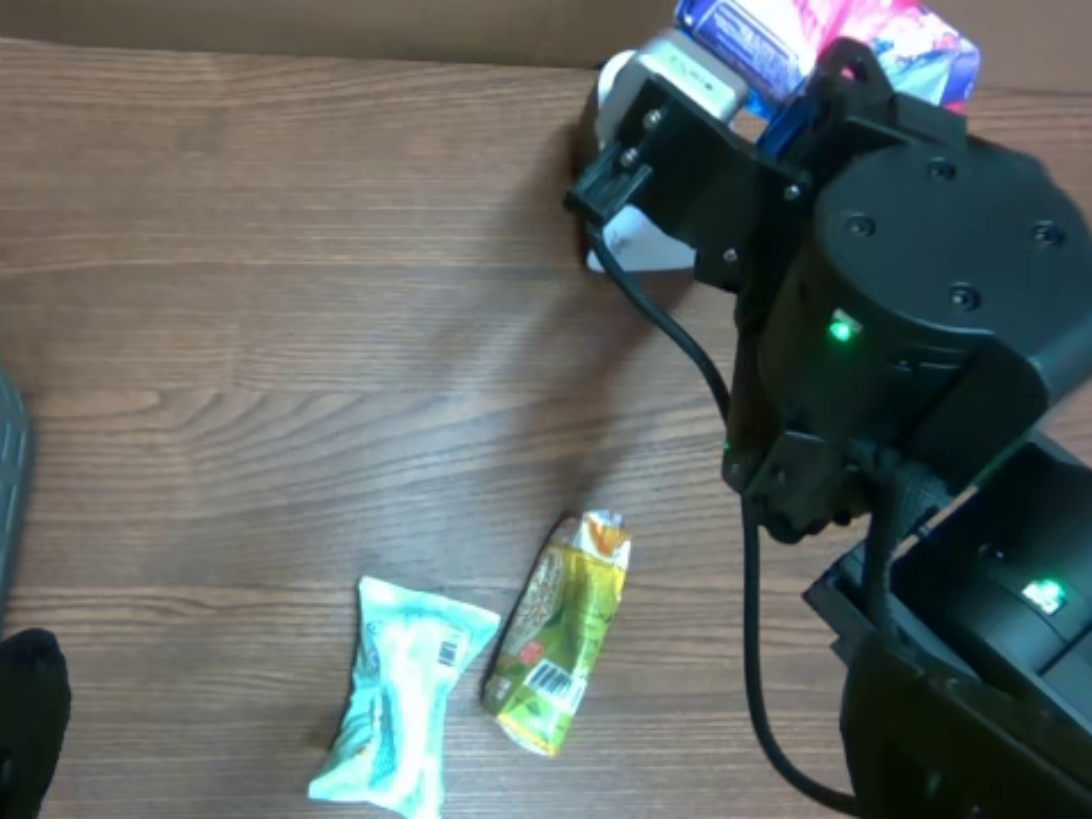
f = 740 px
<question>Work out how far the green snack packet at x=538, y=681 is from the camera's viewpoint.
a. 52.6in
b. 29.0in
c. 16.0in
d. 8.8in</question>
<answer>c</answer>
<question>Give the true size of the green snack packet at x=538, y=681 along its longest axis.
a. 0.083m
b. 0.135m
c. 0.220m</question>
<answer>b</answer>
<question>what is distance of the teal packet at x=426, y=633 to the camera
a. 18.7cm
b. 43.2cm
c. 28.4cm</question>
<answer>b</answer>
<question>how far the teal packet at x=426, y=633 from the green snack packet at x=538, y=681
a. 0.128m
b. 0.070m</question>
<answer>b</answer>
